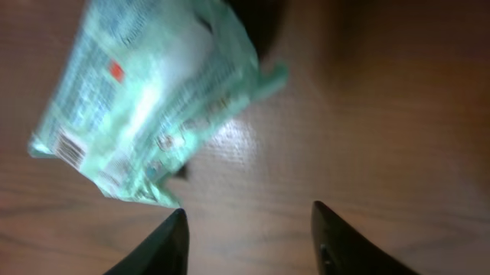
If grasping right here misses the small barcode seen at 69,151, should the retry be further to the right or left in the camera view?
left
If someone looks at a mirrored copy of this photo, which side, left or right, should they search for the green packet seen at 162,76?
right
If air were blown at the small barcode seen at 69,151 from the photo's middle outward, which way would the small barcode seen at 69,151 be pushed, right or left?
left
